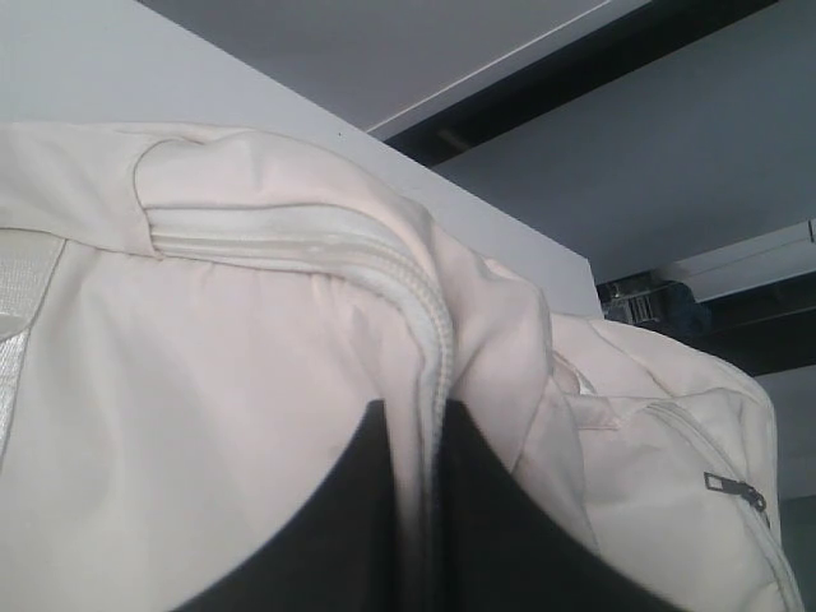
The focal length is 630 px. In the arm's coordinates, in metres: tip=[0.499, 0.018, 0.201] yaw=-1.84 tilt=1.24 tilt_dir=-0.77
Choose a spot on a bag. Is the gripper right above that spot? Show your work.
Bag: pixel (145, 497)
Where the gripper would land: (25, 548)
Error right in the picture ≈ 0.020 m
Error up in the picture ≈ 0.016 m
Picture right, in the arm's axes = (cos(yaw), sin(yaw)) = (cos(-1.84), sin(-1.84)) = (-0.266, -0.964)
Picture up, in the arm's axes = (-sin(yaw), cos(yaw)) = (0.964, -0.266)
Move = error right · picture right + error up · picture up = 0.020 · (-0.266, -0.964) + 0.016 · (0.964, -0.266) = (0.010, -0.024) m
Target = tip + move = (0.499, 0.018) + (0.010, -0.024) = (0.509, -0.006) m
Length of the move = √(0.010² + (-0.024)²) = 0.026 m
Lined up (within 0.02 m)? 0.026 ≥ 0.02, so no
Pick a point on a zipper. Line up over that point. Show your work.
Zipper: pixel (672, 415)
Where the gripper would land: (25, 548)
Error right in the picture ≈ 0.306 m
Error up in the picture ≈ 0.119 m
Picture right, in the arm's axes = (cos(yaw), sin(yaw)) = (cos(-1.84), sin(-1.84)) = (-0.266, -0.964)
Picture up, in the arm's axes = (-sin(yaw), cos(yaw)) = (0.964, -0.266)
Move = error right · picture right + error up · picture up = 0.306 · (-0.266, -0.964) + 0.119 · (0.964, -0.266) = (0.033, -0.327) m
Target = tip + move = (0.499, 0.018) + (0.033, -0.327) = (0.532, -0.309) m
Length of the move = √(0.033² + (-0.327)²) = 0.329 m
Lined up before the move (within 0.02 m)? 0.329 ≥ 0.02, so no
